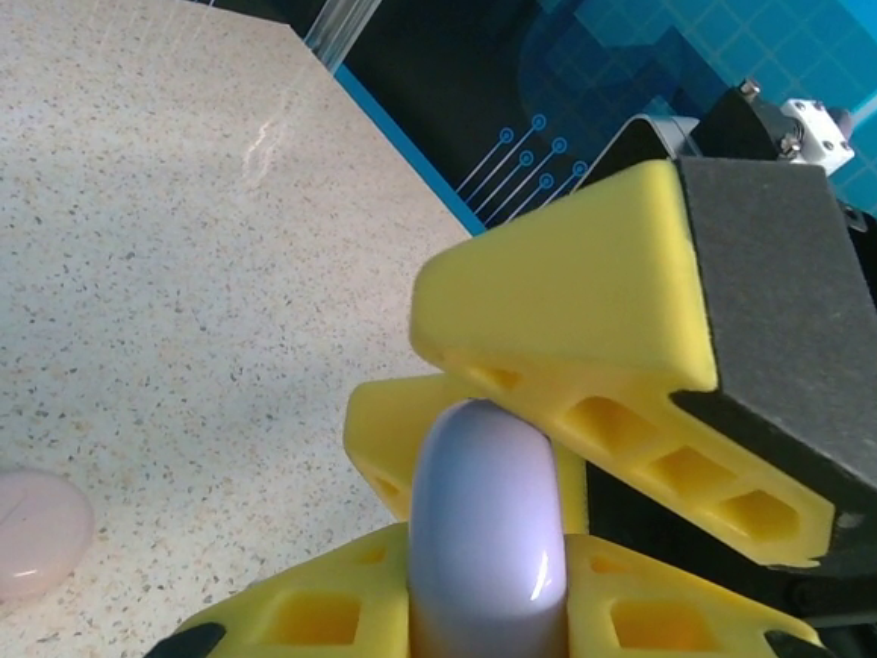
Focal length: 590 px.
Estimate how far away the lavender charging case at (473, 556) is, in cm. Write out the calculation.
True span ≈ 1.9 cm
Edges: (408, 556), (565, 556)
Span in pixels = 565 − 408 = 157 px
Distance = focal length × true span ÷ span in pixels = 590 × 1.9 ÷ 157 = 7.1 cm
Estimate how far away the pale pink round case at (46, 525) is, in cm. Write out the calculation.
True span ≈ 4.6 cm
Edges: (46, 472), (46, 592)
Span in pixels = 592 − 472 = 120 px
Distance = focal length × true span ÷ span in pixels = 590 × 4.6 ÷ 120 = 22.6 cm
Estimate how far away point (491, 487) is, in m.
0.07
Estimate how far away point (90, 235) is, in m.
0.34
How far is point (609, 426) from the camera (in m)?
0.08
